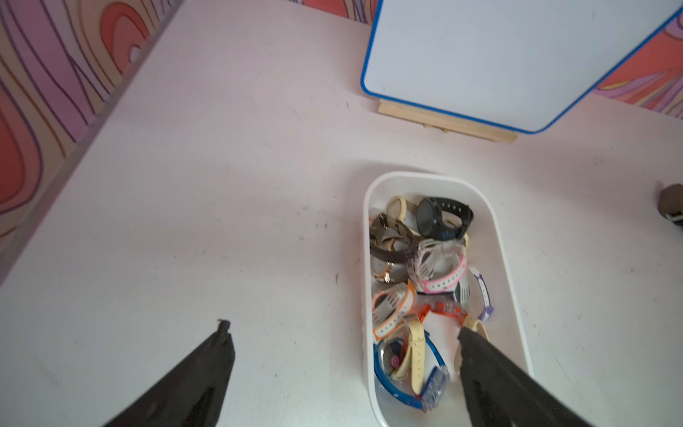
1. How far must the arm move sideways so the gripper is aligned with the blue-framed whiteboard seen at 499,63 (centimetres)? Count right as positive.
19.9
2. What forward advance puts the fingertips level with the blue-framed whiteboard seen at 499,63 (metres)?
0.287
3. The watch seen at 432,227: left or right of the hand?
right
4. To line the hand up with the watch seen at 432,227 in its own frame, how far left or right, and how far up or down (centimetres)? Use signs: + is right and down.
[10.7, 5.8]
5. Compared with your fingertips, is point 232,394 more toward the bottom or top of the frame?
bottom
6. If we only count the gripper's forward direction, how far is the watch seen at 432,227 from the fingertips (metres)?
0.183
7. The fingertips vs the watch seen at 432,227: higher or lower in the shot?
lower
